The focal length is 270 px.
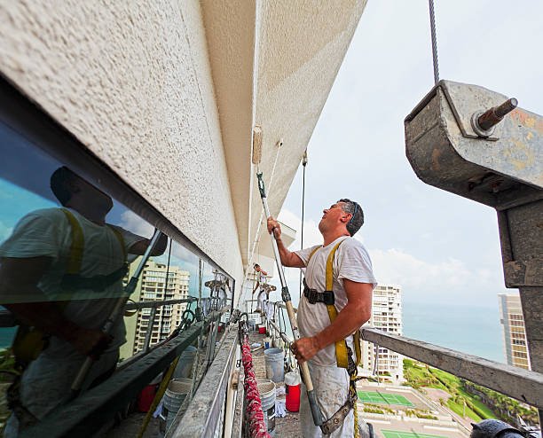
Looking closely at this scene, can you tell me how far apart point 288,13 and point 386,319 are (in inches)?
181

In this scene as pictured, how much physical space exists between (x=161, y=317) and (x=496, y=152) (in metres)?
1.21

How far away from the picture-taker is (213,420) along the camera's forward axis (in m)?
0.72

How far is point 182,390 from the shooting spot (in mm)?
901

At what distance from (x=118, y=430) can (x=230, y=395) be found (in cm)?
189

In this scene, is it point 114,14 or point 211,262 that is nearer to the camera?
point 114,14

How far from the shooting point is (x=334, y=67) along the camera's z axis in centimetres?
220

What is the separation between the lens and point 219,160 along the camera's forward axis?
1.57 m

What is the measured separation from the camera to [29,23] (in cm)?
23

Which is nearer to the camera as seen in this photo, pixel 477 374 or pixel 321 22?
pixel 477 374

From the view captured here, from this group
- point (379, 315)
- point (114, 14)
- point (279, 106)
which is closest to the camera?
point (114, 14)

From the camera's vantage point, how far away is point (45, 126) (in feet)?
0.85

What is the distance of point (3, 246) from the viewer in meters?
0.25

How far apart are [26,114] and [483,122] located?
117 centimetres

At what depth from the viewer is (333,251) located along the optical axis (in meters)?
1.64

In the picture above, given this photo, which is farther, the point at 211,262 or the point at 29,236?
the point at 211,262

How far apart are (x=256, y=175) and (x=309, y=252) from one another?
2.74 feet

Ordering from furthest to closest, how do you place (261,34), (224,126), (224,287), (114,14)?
(224,287), (224,126), (261,34), (114,14)

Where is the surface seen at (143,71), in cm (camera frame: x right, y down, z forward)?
(-22, -25, 46)

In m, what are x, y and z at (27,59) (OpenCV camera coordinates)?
(-0.20, -0.13, 0.23)

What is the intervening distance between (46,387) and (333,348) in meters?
1.45

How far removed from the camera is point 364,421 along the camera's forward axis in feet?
6.02

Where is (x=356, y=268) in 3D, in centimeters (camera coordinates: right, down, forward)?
(46, 27, 147)
